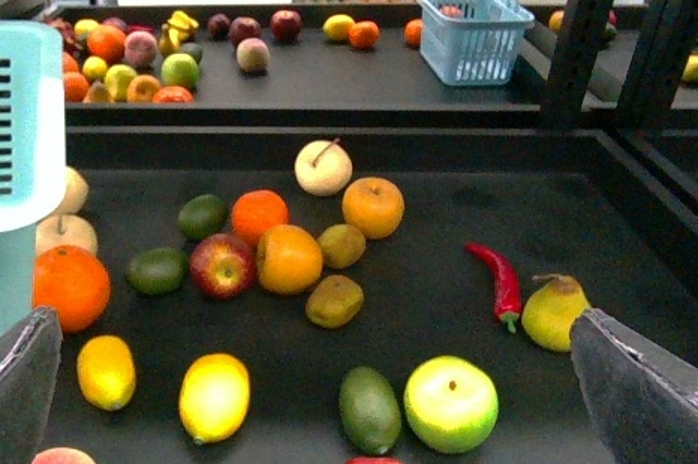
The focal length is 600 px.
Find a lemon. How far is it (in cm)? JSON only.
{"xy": [216, 397], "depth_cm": 55.6}
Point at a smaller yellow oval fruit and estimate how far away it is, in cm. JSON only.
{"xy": [108, 371], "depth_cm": 58.5}
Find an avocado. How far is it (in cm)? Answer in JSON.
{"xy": [370, 409], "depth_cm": 55.1}
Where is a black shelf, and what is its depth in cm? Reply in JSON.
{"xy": [638, 235], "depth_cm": 85.9}
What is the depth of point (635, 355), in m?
0.086
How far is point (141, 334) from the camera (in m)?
0.690
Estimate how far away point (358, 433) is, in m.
0.549
